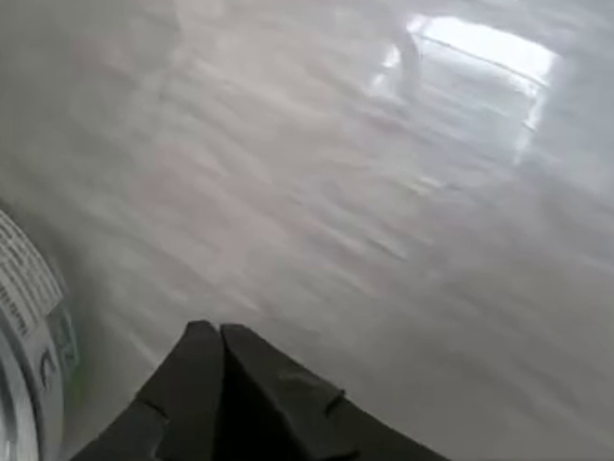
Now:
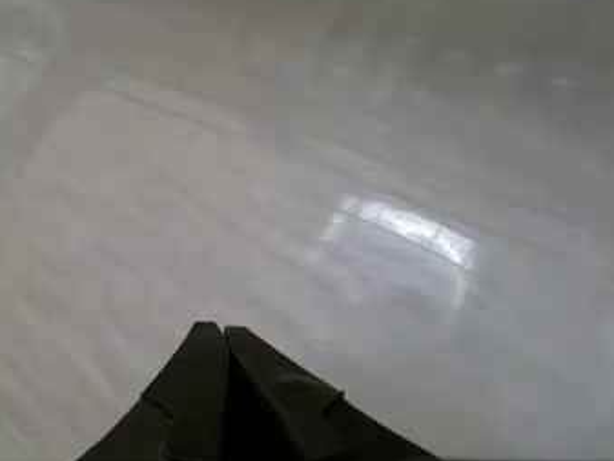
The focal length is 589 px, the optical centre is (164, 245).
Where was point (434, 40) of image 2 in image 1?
out of view
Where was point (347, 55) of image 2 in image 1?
out of view
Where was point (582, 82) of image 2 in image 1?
out of view
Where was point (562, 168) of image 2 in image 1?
out of view
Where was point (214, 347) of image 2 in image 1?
on the gripper
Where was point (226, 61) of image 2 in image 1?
out of view
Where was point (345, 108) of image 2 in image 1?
out of view
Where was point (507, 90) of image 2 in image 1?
out of view
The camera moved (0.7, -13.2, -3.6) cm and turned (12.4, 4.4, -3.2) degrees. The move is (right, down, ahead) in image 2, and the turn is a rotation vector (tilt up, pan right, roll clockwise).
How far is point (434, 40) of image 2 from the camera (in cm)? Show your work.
Same point in image 1: out of view, so can't triangulate
Estimated depth ≈ 16.3 cm
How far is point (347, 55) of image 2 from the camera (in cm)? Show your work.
Same point in image 1: out of view, so can't triangulate
Estimated depth ≈ 17.2 cm
